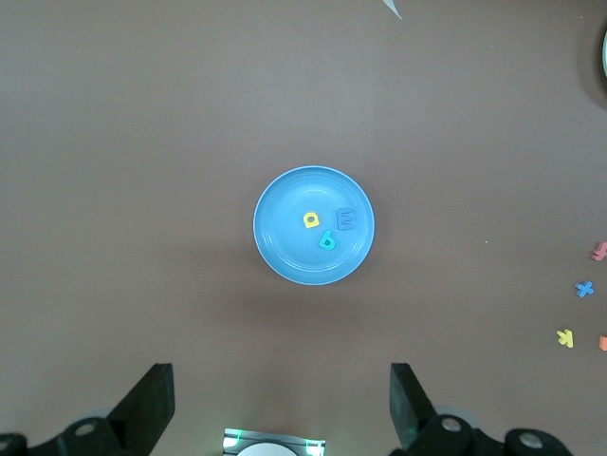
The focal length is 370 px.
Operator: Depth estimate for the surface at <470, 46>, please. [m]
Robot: 0.569 m or so.
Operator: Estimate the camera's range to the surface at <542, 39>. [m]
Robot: Around 0.566 m.
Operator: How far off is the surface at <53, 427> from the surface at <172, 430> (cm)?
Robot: 23.1 cm or so.
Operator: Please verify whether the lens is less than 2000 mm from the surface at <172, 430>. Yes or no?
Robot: Yes.
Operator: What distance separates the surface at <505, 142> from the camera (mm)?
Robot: 595 mm or so.
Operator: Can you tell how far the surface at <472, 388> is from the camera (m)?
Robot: Maybe 0.678 m.
